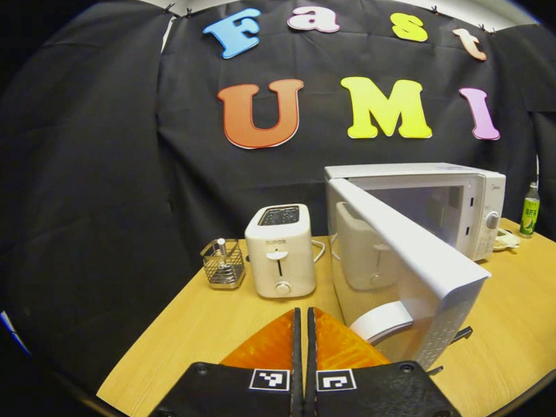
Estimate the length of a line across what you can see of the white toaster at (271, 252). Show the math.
True size ≈ 11.0 cm
Edges: (248, 255), (312, 248)
Size in the image = √((312 − 248)² + (255 − 248)²) = 64 px
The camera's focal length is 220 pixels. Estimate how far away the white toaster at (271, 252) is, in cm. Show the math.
Distance = focal length × true size / size in the image = 220 × 11.0 / 64 = 37.8 cm
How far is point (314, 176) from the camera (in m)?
0.715
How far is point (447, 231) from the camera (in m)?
0.464
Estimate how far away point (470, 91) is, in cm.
64.3
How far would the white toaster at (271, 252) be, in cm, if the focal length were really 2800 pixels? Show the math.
Distance = focal length × true size / size in the image = 2800 × 11.0 / 64 = 481.2 cm
